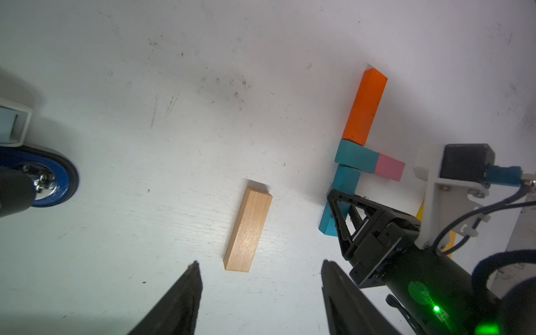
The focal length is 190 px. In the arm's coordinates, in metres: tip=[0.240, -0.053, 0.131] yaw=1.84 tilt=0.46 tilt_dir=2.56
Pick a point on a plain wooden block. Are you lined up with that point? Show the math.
Plain wooden block: at (249, 229)
Going straight down, the gripper lands at: (226, 195)
Error right in the image ≈ 0.022 m
Error up in the image ≈ -0.035 m
Image right, in the arm's axes = (cos(yaw), sin(yaw)) = (cos(1.84), sin(1.84)) = (-0.266, 0.964)
Image up, in the arm's axes = (-sin(yaw), cos(yaw)) = (-0.964, -0.266)
Move = error right × image right + error up × image up = 0.022 × (-0.266, 0.964) + (-0.035) × (-0.964, -0.266) = (0.028, 0.031) m
Target = tip + move = (0.240, -0.053) + (0.028, 0.031) = (0.268, -0.022) m
Length of the move = √(0.028² + 0.031²) = 0.042 m
Lined up (within 0.02 m)? 0.042 ≥ 0.02, so no
